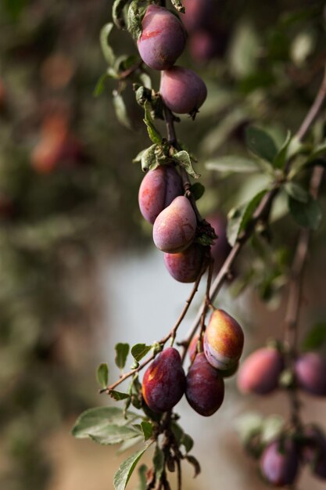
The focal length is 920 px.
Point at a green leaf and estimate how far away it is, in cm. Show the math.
Location: (100, 420)
Edge pixels: (72, 429), (135, 413)
Size in the image = sqrt((135 - 72)^2 + (429 - 413)^2) = 65 px
True size ≈ 4.5 cm
Depth = focal length * true size / size in the image = 920 * 4.5 / 65 = 63.7 cm
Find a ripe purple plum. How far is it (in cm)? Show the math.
Location: (161, 38)
Edge pixels: (161, 7), (161, 69)
Size in the image = 69 - 7 = 62 px
True size ≈ 3.8 cm
Depth = focal length * true size / size in the image = 920 * 3.8 / 62 = 56.4 cm
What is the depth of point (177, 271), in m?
0.557
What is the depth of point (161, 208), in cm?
54.9
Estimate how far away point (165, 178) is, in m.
0.548
